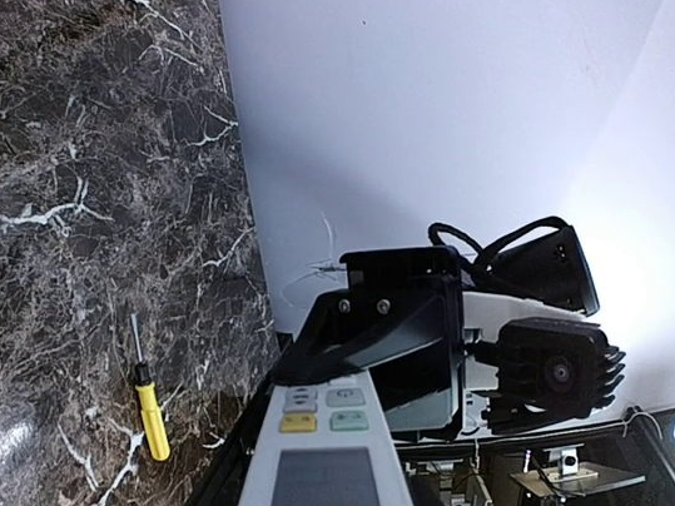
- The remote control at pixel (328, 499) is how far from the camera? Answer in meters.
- It's roughly 0.075 meters from the lens.
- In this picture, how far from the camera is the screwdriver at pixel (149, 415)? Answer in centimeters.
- It's 35.3 centimeters away.
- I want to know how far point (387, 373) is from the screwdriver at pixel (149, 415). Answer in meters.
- Best guess: 0.264 meters.
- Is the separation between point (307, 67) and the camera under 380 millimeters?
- no
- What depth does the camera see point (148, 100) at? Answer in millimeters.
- 421 millimeters from the camera.
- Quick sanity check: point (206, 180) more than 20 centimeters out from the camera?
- yes
